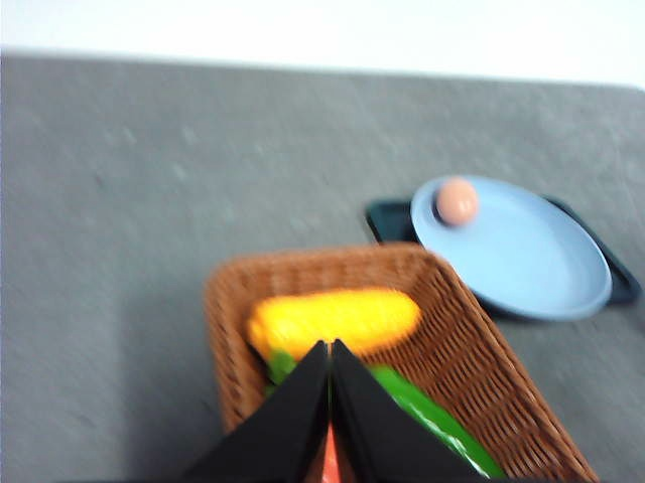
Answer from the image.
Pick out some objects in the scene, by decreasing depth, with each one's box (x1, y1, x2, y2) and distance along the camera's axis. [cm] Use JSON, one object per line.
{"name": "light blue plate", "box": [411, 176, 612, 321], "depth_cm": 50.4}
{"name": "black tray", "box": [366, 196, 641, 305], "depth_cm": 50.1}
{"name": "orange ball", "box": [435, 177, 479, 225], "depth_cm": 49.3}
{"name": "brown wicker basket", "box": [206, 244, 598, 481], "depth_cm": 34.6}
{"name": "yellow toy corn", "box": [248, 288, 420, 361], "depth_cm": 33.1}

